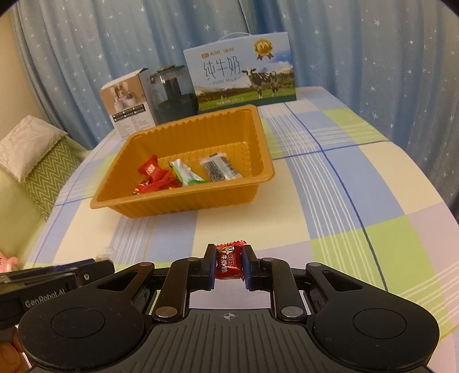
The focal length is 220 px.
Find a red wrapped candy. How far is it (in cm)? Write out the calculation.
Position in the image: (228, 262)
Endpoints: (230, 279), (231, 242)
Span in the image = √((231 - 230)² + (279 - 242)²) = 37 px
True span ≈ 2.3 cm
Depth = focal length · true span / span in the image = 220 · 2.3 / 37 = 13.7 cm
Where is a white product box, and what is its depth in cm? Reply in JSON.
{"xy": [126, 109], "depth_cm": 54.5}
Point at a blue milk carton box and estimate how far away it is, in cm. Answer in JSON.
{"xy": [243, 74], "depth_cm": 50.3}
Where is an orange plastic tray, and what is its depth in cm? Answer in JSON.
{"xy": [120, 200], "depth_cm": 27.4}
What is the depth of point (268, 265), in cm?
9.6
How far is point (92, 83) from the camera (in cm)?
92.7
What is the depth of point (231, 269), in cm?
12.6
